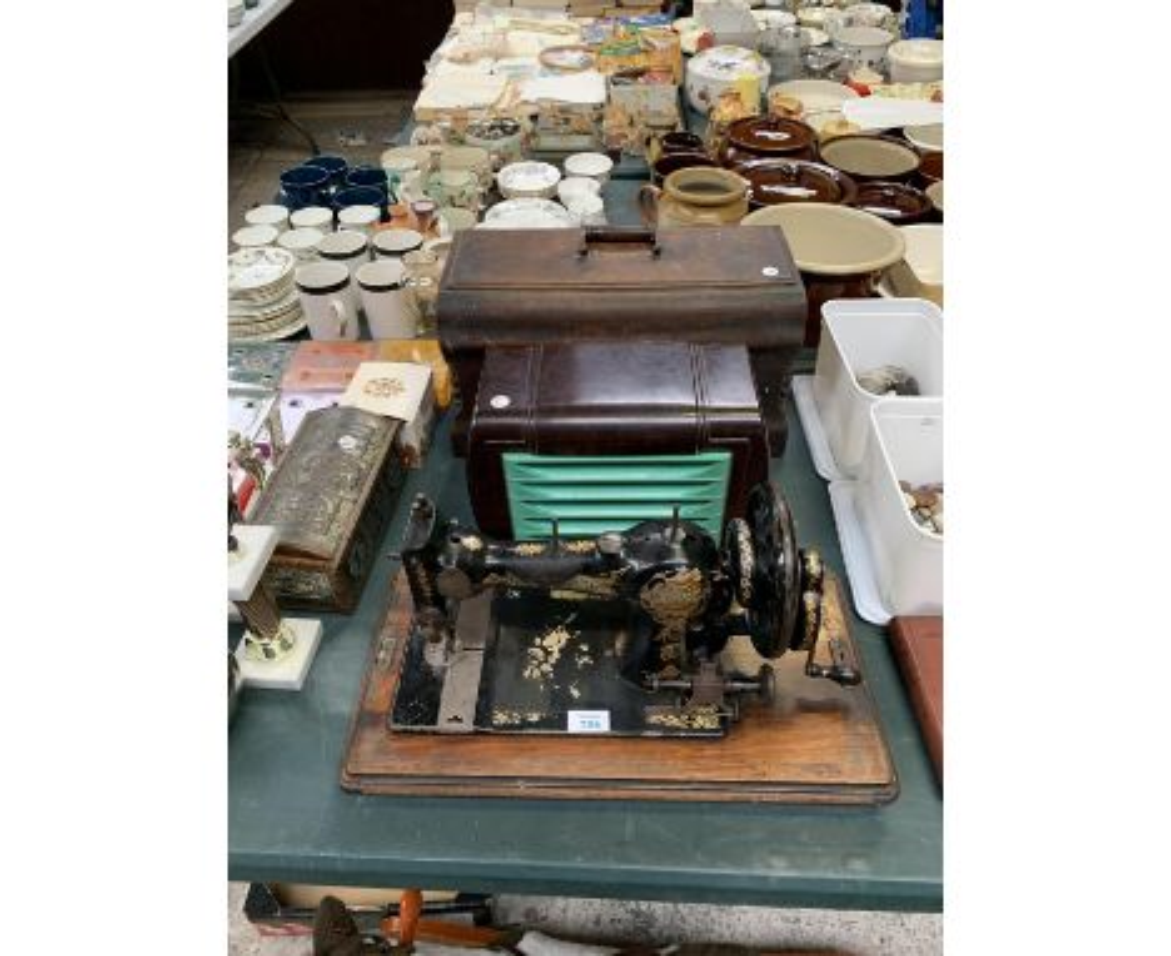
(1) depth from camera for the brown glazed pottery at (794, 183)
A: 202 cm
B: 49 cm
C: 99 cm
Solution: A
(2) The sewing machine base plate at (626, 764) — depth?
A: 84 cm
B: 133 cm
C: 33 cm
D: 52 cm
Solution: B
(3) Tell me how far it is between the brown glazed pottery at (794, 183) and the sewing machine base plate at (626, 764).
A: 100 cm
B: 206 cm
Solution: A
(4) Which of these is closer to the viewer: the small ceramic pot at (834, 251) or the white plastic tray at (856, 554)?
A: the small ceramic pot
B: the white plastic tray
Solution: B
